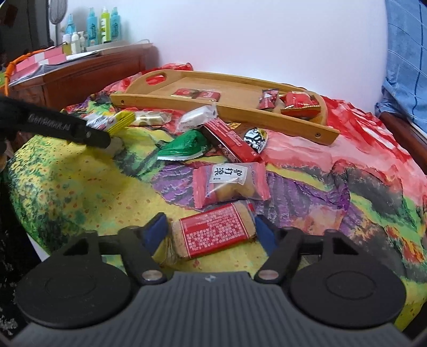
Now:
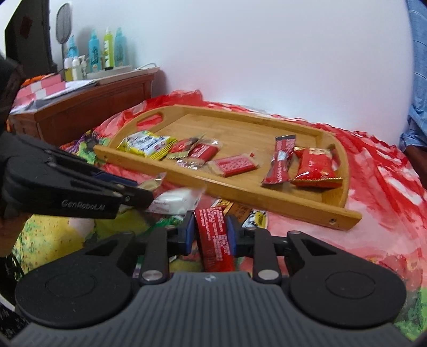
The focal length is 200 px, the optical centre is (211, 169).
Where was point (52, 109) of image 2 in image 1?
[60, 72]
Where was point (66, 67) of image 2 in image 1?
[65, 41]
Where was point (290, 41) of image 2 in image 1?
[274, 20]
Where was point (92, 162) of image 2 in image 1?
[106, 110]
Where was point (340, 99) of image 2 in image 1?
[319, 71]
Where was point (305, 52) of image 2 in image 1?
[287, 30]
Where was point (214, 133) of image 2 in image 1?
[212, 87]
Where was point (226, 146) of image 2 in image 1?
[225, 94]
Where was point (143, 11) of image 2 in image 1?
out of view
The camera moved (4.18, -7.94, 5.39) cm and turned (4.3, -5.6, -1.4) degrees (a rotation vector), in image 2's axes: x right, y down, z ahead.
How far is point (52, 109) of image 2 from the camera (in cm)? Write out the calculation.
In image 1: (60, 72)
Lens distortion: too large to triangulate
Estimated depth ≈ 34.7 cm
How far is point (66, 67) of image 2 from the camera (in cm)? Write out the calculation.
In image 1: (65, 41)
Lens distortion: too large to triangulate
Estimated depth ≈ 51.7 cm
